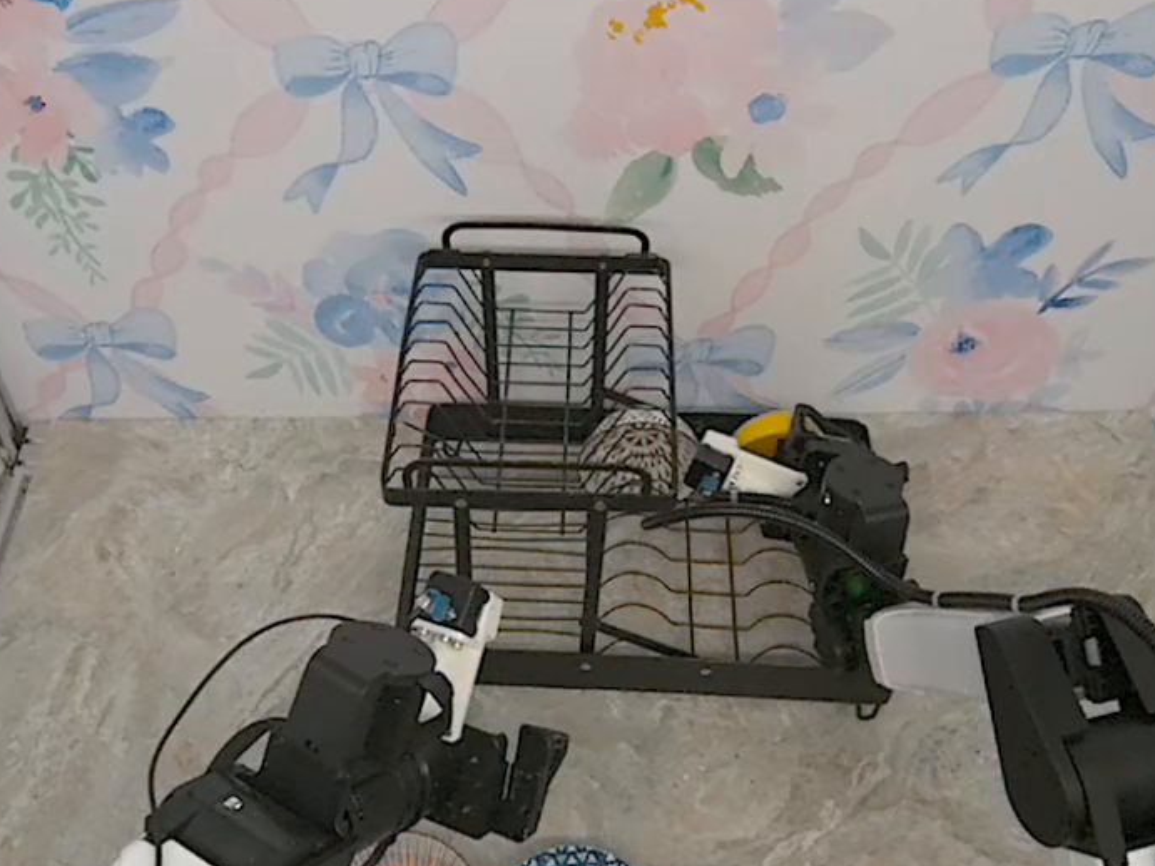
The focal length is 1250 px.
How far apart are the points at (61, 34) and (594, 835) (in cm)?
73.9
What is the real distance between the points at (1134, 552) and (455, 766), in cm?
74.1
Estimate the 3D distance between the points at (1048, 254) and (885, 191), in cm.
17.6
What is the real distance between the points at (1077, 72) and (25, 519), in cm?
98.9
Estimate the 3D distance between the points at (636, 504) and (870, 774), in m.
0.324
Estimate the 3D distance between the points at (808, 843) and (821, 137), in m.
0.570
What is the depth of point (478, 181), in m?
1.057
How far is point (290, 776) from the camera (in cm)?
62.5
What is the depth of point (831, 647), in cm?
91.0
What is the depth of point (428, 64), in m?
0.979
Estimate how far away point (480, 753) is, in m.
0.718
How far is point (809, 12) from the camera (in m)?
0.951
